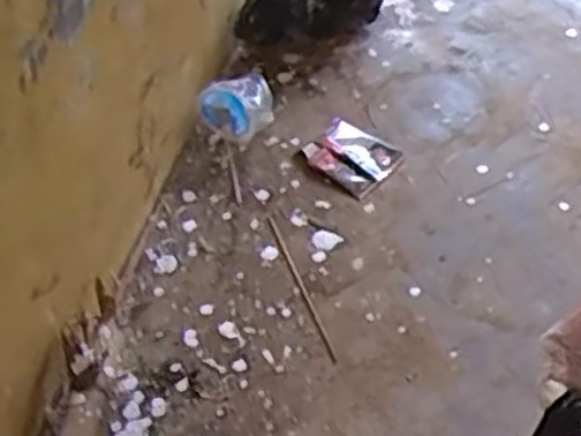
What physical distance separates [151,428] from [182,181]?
0.967 ft

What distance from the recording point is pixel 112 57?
0.737 metres

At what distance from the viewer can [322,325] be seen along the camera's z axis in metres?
0.800

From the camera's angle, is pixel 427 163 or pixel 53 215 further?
pixel 427 163

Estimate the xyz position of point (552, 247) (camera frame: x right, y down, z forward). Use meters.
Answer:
(0.263, 0.029, 0.866)

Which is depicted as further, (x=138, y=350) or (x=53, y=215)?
(x=138, y=350)

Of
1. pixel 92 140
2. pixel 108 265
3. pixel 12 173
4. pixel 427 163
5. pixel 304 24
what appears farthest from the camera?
pixel 304 24

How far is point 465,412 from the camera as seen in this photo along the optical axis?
746mm

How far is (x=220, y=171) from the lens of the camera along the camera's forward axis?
37.09 inches

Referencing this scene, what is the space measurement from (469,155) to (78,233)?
17.90 inches

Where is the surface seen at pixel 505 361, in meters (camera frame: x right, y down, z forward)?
(0.195, 0.130, 0.783)

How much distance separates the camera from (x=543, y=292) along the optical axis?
83.1 centimetres

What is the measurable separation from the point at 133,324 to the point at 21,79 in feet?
0.889

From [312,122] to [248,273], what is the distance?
0.222 metres

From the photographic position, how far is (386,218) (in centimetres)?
89.4

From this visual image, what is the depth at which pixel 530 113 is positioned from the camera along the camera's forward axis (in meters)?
0.992

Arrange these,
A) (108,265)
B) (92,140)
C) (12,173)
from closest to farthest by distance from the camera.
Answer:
(12,173)
(92,140)
(108,265)

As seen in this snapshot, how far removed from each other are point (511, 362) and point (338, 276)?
0.180 metres

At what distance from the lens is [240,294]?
82.8 centimetres

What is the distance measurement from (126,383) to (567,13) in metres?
0.757

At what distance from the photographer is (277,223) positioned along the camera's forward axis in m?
0.894

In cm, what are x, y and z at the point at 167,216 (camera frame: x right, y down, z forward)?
(-12.6, -0.2, 89.7)

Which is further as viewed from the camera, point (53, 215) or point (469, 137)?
point (469, 137)
